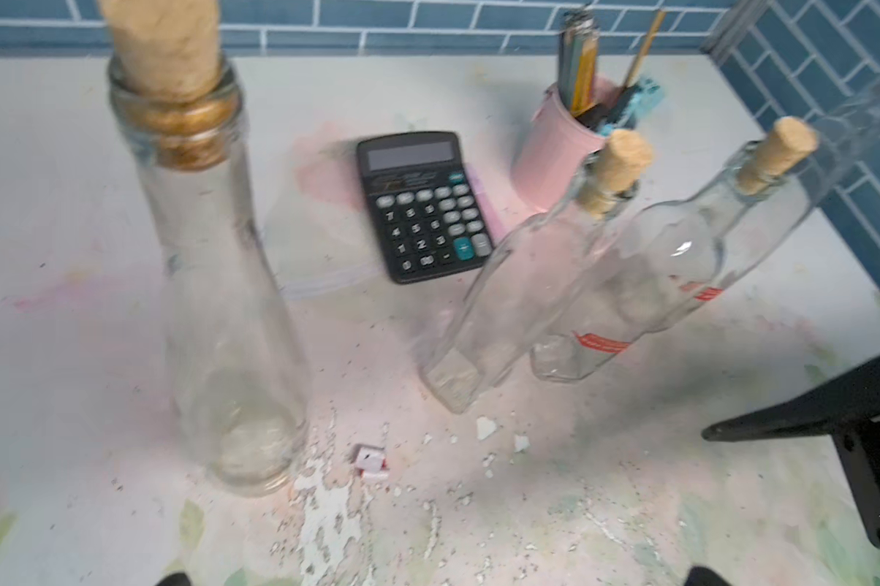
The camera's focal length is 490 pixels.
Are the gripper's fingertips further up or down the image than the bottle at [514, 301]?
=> down
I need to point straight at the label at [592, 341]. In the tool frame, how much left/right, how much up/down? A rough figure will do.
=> 12 centimetres right / 12 centimetres down
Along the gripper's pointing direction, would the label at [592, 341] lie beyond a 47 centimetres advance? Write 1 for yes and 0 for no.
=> 0
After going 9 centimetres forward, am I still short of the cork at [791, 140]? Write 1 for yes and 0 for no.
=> 1
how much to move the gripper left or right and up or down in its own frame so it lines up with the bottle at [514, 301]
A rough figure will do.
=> 5 centimetres right / 5 centimetres down
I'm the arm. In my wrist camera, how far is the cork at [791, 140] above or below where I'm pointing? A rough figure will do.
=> 4 centimetres up
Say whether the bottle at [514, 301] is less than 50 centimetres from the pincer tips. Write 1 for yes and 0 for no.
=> 1
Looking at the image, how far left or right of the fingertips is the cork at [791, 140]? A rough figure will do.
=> 18 centimetres right
